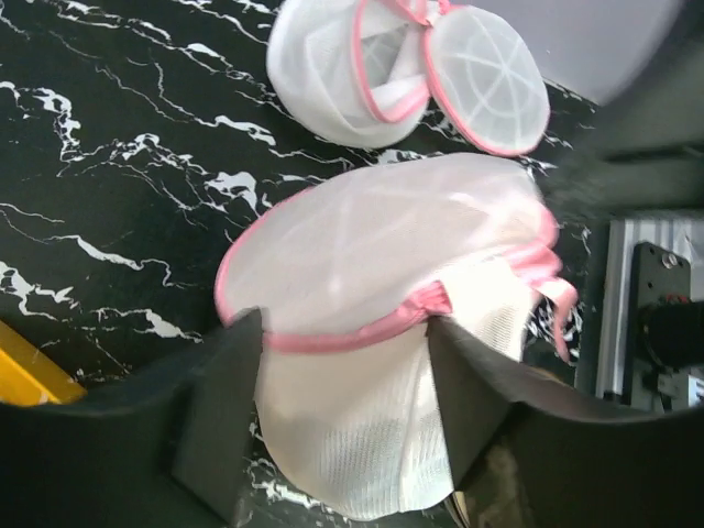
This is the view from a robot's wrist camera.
The distance from the camera to the point at [662, 63] comes out to 146 millimeters.
Between the point at [440, 125] and the point at [363, 293], the one lying at greater depth is the point at [440, 125].
The distance separating the point at [195, 30] and the point at [662, 63] is roughly 367 millimeters.
The real-world distance between the point at [363, 293] and the point at [580, 77] is approximately 544 millimeters.
The picture puts the point at [386, 358] at a depth of 155 millimeters.
